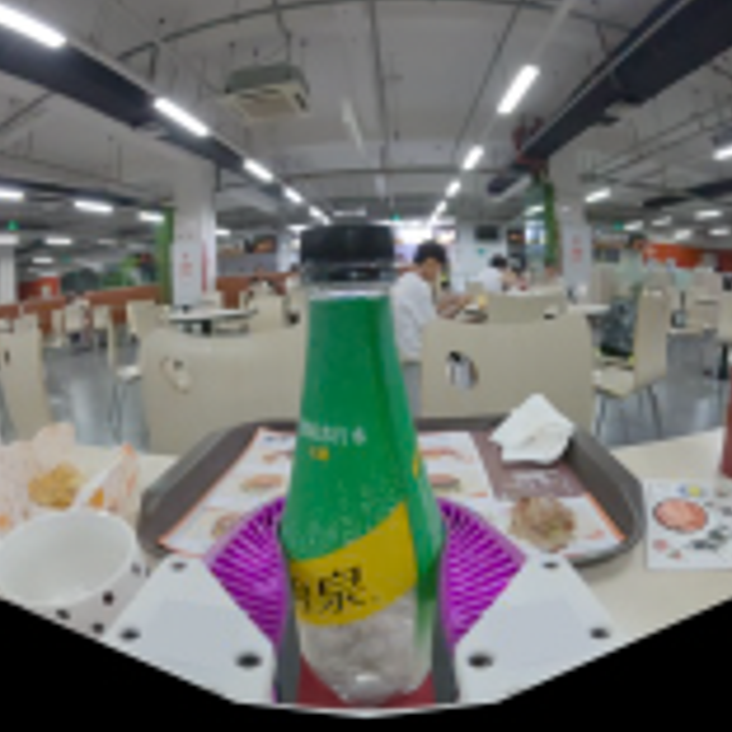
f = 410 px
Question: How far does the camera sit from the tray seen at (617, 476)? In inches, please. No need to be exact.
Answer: 12 in.

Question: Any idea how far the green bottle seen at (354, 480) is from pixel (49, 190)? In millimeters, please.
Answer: 7195 mm.

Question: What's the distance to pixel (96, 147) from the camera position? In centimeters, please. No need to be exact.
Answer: 429 cm.

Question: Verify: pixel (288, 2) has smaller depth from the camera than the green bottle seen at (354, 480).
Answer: Nope.

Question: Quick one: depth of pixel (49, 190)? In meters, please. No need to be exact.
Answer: 4.49 m.

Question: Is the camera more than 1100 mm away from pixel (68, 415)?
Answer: Yep.

